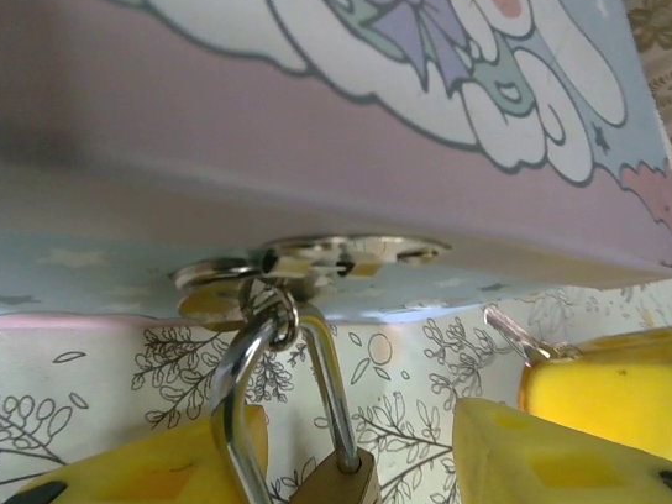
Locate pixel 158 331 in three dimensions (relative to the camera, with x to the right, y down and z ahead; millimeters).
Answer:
(-36, 16, 99)

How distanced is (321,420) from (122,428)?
4.6cm

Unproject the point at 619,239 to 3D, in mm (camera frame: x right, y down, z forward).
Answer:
(43, -2, 70)

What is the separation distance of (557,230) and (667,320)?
30.9cm

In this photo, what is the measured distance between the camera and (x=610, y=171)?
73 mm

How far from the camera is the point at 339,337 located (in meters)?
0.13

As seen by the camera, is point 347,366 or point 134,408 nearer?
point 134,408

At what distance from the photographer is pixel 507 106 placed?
0.06 meters

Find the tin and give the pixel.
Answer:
(324, 100)

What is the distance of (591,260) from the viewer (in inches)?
2.57

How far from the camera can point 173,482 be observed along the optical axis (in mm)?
74

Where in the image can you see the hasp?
(311, 260)

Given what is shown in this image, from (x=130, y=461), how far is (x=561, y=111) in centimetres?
7.9

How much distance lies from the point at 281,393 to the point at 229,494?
0.04 meters

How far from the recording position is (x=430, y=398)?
5.64 inches

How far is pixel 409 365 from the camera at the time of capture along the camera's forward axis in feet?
0.47

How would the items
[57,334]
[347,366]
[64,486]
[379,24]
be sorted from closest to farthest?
[379,24] → [64,486] → [57,334] → [347,366]

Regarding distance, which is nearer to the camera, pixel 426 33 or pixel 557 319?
pixel 426 33

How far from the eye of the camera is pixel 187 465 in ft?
0.23
